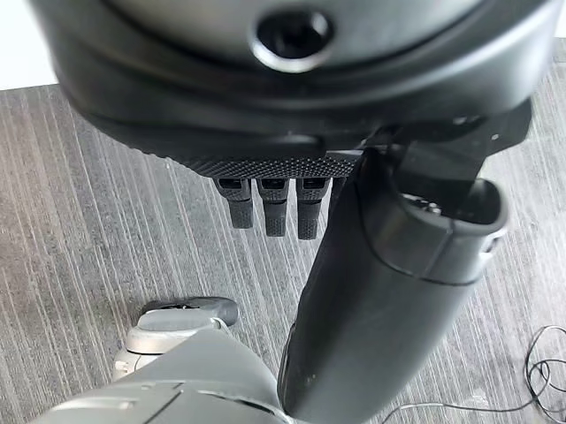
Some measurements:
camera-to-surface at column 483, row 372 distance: 66.8 cm
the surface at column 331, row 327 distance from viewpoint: 6.9 cm
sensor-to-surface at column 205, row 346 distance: 22.7 cm
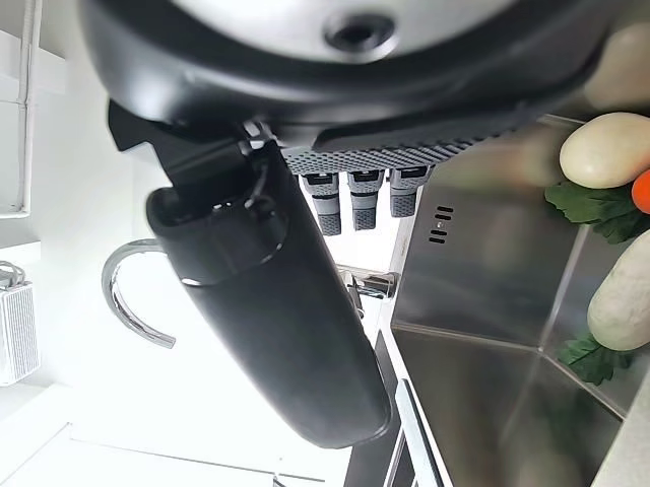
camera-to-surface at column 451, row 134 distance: 5.9 cm
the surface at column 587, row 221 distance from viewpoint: 31.3 cm
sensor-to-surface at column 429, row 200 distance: 35.3 cm
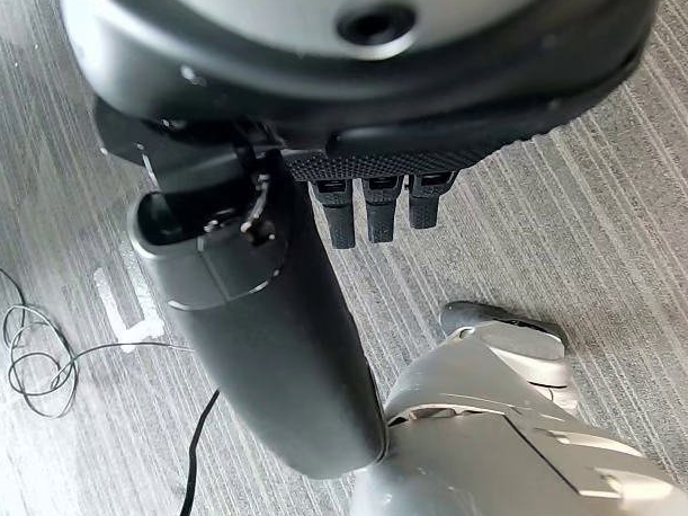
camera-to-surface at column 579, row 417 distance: 50.6 cm
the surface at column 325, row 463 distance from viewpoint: 9.6 cm
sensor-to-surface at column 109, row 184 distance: 77.1 cm
